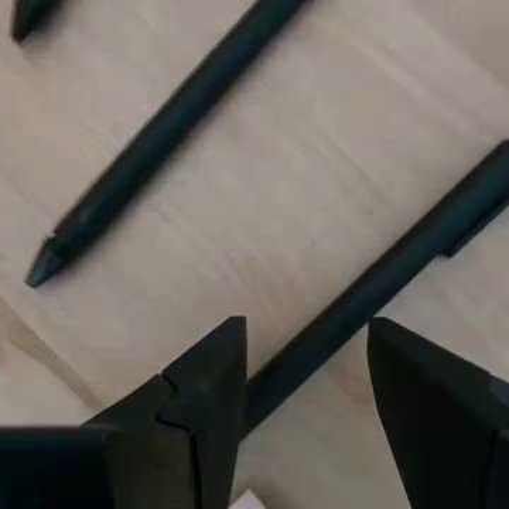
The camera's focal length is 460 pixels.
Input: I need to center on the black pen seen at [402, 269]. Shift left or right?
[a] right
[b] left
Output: a
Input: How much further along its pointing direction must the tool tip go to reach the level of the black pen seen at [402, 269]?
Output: 0.017 m
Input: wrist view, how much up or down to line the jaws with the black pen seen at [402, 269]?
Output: up by 0.010 m
